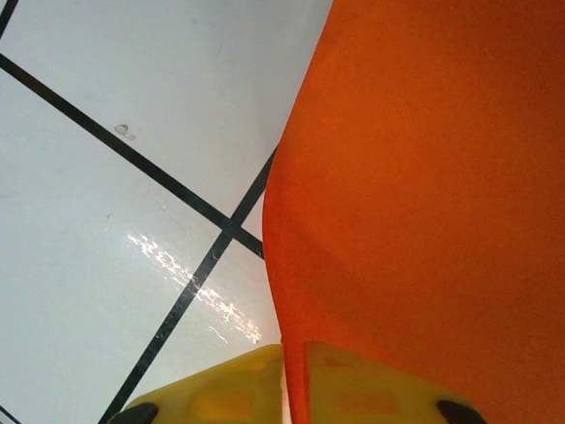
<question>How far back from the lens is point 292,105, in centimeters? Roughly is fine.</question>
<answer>approx. 11 centimeters</answer>
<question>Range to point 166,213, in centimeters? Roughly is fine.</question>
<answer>approx. 12 centimeters</answer>
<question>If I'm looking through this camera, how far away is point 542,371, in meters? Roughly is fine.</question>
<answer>approx. 0.10 meters</answer>
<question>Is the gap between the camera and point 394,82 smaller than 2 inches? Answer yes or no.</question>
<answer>no</answer>
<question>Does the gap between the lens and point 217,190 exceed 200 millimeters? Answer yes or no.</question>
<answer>no</answer>
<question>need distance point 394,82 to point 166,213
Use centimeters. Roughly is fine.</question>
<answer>approx. 7 centimeters</answer>
